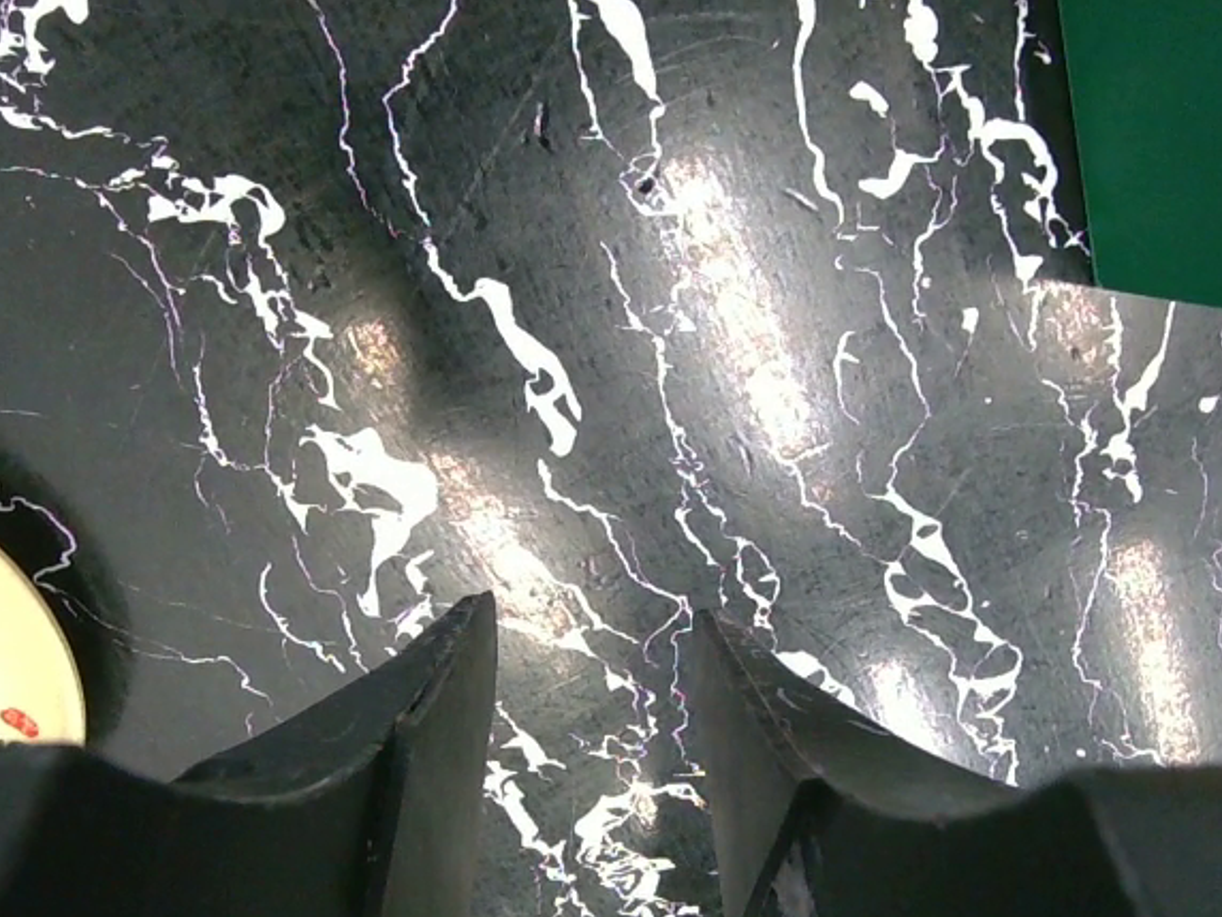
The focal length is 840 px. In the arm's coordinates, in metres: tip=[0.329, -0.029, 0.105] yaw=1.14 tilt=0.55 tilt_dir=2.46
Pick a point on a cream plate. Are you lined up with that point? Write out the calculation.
Cream plate: at (1, 680)
Going straight down, the gripper lands at: (552, 470)
Offset right in the picture ≈ -0.155 m
Offset up in the picture ≈ -0.055 m
Picture right, in the arm's axes = (cos(yaw), sin(yaw)) = (cos(1.14), sin(1.14)) = (0.418, 0.909)
Picture up, in the arm's axes = (-sin(yaw), cos(yaw)) = (-0.909, 0.418)
Move = offset right · picture right + offset up · picture up = -0.155 · (0.418, 0.909) + (-0.055) · (-0.909, 0.418) = (-0.015, -0.164) m
Goal = tip + move = (0.329, -0.029) + (-0.015, -0.164) = (0.314, -0.193) m
Length of the move = √((-0.015)² + (-0.164)²) = 0.165 m
Lined up (within 0.02 m)? 0.165 ≥ 0.02, so no
